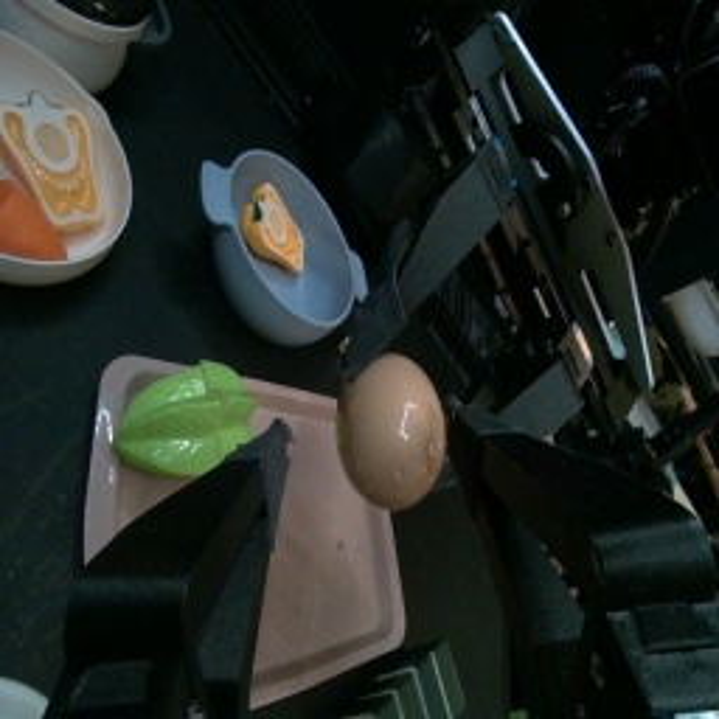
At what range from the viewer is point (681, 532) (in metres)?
0.07

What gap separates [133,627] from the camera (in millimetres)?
69

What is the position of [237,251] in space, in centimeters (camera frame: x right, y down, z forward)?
(-8.5, -5.8, 30.4)

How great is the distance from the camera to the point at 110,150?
10.95 inches

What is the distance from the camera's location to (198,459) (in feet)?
0.79

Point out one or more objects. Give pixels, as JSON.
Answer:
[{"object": "pink tray", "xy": [327, 563]}, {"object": "egg", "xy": [391, 431]}, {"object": "blue bowl", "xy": [318, 285]}]

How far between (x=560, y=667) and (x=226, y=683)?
0.247ft

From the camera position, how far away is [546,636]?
10.1 centimetres

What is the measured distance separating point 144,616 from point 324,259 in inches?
13.90

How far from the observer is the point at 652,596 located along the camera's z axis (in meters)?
0.07

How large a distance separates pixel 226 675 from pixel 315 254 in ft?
1.10

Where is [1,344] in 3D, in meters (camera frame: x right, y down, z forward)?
(-0.181, -0.007, 0.219)

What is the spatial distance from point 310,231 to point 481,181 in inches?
9.56

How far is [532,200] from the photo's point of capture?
197 mm

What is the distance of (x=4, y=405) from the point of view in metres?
0.21
